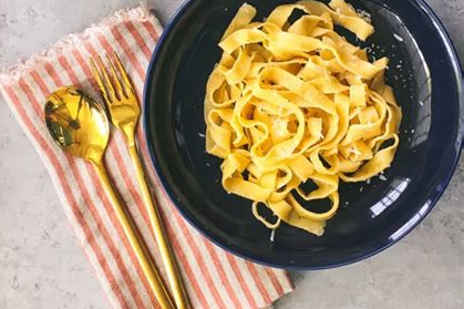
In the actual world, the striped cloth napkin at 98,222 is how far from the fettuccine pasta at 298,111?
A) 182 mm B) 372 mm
A) 182 mm
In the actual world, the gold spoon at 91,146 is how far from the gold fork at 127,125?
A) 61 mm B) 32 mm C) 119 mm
B) 32 mm
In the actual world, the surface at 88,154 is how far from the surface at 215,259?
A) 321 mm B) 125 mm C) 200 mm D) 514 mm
B) 125 mm
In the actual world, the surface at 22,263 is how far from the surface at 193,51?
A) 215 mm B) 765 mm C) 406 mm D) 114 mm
A) 215 mm
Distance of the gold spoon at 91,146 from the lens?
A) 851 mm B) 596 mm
A) 851 mm
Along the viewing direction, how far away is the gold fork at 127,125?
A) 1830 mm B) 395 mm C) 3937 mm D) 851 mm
D) 851 mm
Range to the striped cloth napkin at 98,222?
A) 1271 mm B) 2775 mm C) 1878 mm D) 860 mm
D) 860 mm
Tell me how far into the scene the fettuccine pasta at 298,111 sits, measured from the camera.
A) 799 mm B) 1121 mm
A) 799 mm
